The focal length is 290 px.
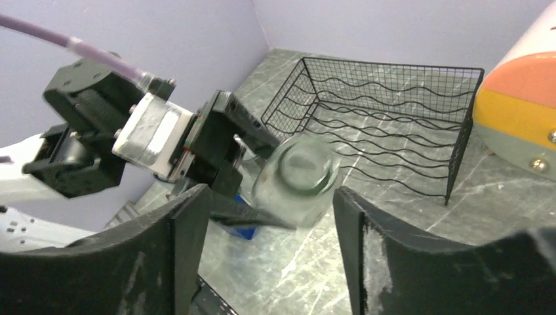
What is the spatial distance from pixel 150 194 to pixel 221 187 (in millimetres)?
631

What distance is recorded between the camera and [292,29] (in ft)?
2.962

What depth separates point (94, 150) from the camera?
0.918ft

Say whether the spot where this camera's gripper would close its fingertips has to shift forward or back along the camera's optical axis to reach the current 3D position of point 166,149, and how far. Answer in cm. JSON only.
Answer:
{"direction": "forward", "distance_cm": 7.2}

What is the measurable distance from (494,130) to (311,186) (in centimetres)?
41.8

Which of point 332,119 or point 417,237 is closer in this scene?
point 417,237

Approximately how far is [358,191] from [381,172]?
63mm

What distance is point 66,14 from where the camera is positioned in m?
0.593

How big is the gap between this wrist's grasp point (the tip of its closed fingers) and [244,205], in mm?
122

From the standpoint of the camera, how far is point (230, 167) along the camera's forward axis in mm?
294

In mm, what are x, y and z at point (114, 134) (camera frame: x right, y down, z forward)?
(-152, -19, 255)

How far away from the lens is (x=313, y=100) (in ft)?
2.621

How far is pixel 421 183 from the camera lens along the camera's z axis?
1.832 feet

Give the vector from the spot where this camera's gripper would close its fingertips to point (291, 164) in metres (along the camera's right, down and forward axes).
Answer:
(0.012, -0.012, 0.084)

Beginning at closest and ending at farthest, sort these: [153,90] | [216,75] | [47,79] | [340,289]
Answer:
[153,90] → [340,289] → [47,79] → [216,75]

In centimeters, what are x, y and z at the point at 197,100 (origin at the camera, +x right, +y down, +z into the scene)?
(-27.1, -17.6, 89.3)

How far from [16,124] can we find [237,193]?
57.7 centimetres

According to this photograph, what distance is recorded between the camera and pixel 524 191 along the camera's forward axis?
1.591 ft

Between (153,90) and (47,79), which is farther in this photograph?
(47,79)

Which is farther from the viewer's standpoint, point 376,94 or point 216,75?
point 216,75

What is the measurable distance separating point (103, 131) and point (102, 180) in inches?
2.67

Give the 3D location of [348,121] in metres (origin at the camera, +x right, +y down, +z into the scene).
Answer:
(0.164, -0.088, 0.714)

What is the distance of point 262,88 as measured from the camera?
917mm

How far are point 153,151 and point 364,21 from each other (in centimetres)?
68.2

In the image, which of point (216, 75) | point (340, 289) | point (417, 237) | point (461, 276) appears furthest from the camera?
point (216, 75)

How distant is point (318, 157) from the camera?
0.733ft

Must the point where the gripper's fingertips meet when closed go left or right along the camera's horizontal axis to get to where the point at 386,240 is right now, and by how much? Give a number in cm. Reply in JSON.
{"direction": "right", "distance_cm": 3.3}
